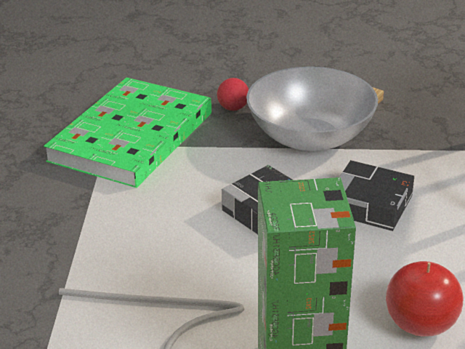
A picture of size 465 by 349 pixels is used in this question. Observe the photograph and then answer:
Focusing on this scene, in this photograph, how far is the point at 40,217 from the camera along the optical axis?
1055 mm

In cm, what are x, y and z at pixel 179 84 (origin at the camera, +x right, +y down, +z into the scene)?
(-7.4, -12.5, 130.1)

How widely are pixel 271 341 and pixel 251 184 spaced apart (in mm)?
292

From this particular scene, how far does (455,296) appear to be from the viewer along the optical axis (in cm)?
86.0

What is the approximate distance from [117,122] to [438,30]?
546 mm

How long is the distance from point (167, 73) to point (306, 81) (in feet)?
0.706

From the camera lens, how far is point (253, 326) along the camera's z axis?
2.972ft

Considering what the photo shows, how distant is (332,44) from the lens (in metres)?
1.395

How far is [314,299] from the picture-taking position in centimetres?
76.3

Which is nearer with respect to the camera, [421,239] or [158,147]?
[421,239]

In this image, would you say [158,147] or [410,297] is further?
[158,147]

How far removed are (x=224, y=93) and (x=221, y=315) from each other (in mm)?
388

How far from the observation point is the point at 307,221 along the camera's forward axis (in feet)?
2.394

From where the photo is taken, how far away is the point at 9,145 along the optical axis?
118.0 centimetres

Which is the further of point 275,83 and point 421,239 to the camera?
point 275,83

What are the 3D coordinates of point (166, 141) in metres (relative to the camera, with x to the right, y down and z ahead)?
(-0.081, -0.040, 1.140)

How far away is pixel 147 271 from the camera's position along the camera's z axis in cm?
97.5

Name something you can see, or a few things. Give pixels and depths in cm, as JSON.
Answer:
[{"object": "box", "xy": [376, 193], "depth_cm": 103.3}]
